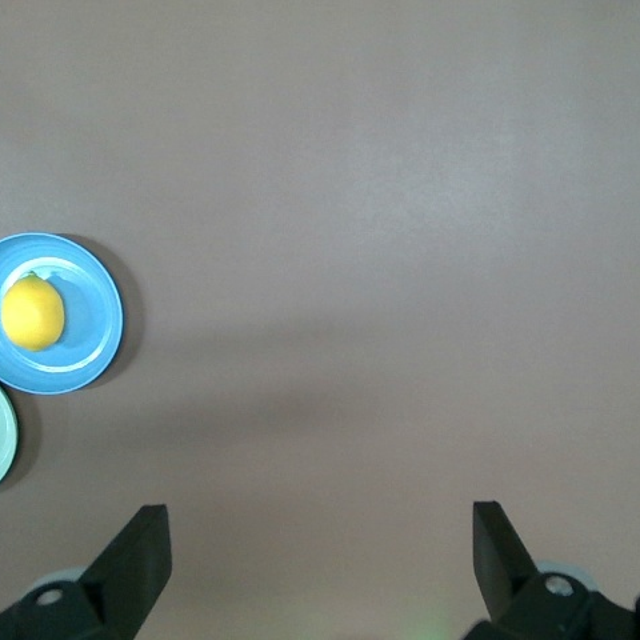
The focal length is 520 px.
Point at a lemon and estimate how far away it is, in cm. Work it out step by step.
Pixel: (32, 311)
Opposite edges: (8, 290), (58, 339)
Span in pixels = √((58 − 8)² + (339 − 290)²) = 70 px
Physical span ≈ 7.6 cm
Depth = focal length × physical span / span in pixels = 520 × 7.6 / 70 = 56.5 cm
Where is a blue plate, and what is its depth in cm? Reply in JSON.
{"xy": [90, 336], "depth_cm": 63.5}
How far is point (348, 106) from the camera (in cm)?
60.8
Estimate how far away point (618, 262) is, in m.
0.628
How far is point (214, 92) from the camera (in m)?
0.607
